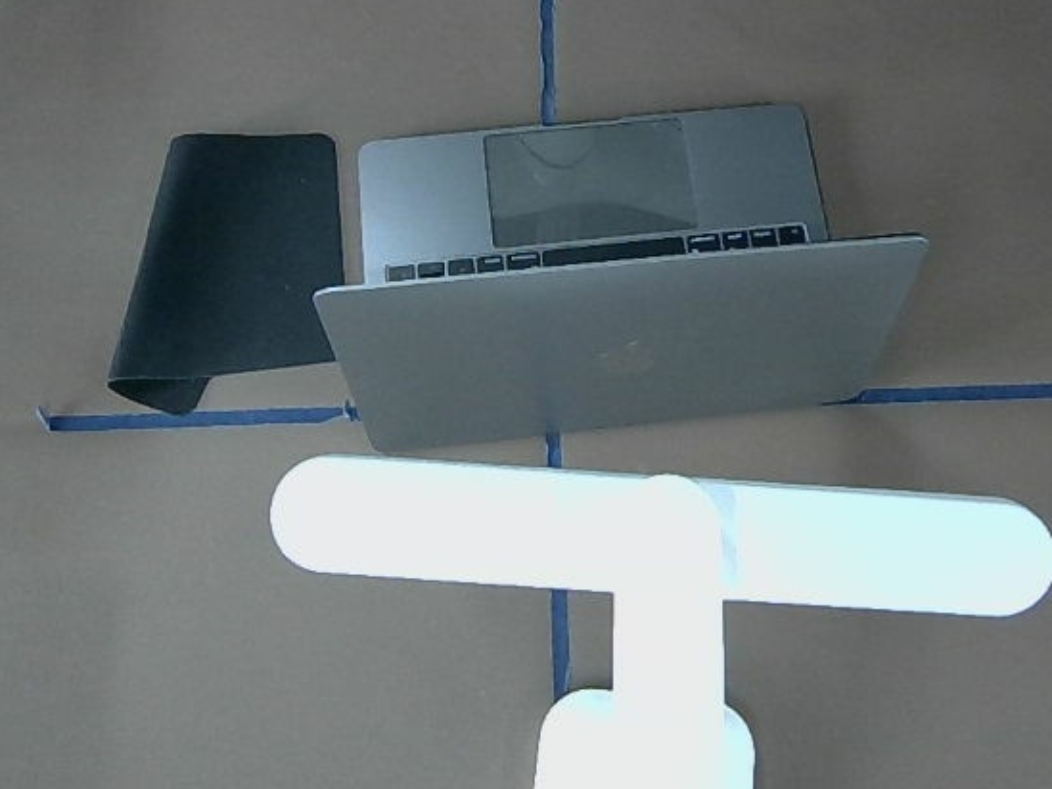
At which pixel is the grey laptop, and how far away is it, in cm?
(600, 280), 65.2 cm
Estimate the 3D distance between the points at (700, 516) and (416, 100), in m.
0.536
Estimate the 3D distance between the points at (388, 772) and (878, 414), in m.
0.364
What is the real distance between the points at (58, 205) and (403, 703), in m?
0.402
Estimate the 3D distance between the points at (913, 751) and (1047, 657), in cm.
10.0
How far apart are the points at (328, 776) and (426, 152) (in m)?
0.391
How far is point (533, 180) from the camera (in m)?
0.888
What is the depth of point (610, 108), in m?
0.920
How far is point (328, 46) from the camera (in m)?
0.936
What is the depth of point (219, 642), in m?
0.772
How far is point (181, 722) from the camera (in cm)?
75.1
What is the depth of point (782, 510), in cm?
46.8
